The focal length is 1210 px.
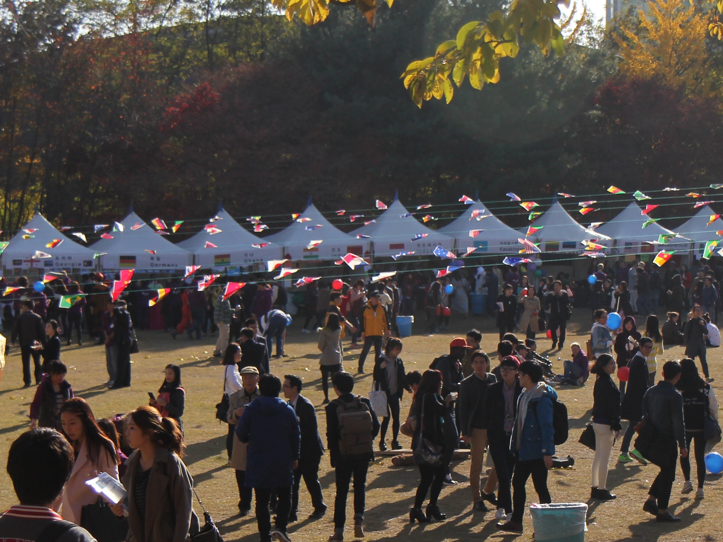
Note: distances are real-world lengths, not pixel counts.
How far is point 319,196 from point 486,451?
2829cm

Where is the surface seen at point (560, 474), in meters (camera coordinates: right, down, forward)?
(2.35, 2.41, 14.33)

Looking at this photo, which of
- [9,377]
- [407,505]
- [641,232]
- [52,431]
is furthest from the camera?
[641,232]

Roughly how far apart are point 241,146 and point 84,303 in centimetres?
1116

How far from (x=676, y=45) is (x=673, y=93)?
10046 mm

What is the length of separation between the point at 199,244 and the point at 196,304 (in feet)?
5.20

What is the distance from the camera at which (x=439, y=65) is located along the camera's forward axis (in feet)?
18.2

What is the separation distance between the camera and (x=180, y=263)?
29677 mm

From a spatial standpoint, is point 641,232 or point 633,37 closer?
point 641,232

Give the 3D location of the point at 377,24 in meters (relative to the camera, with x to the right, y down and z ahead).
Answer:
(0.56, -8.80, 44.09)

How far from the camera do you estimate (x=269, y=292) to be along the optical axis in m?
29.1

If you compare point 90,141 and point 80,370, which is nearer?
point 80,370

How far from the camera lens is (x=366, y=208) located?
40.5m

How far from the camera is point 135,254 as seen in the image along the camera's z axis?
1151 inches

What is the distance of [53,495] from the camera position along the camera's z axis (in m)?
3.80

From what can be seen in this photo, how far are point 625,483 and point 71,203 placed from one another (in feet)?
114

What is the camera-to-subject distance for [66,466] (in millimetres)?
3880

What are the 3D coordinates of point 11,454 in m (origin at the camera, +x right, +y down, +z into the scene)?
(-1.10, 0.58, 3.77)

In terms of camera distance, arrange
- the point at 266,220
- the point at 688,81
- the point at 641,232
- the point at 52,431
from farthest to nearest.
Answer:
the point at 688,81
the point at 266,220
the point at 641,232
the point at 52,431

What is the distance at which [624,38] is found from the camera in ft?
183

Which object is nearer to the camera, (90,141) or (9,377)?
(9,377)

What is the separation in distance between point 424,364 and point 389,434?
7.06 metres

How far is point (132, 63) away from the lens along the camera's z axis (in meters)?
43.7
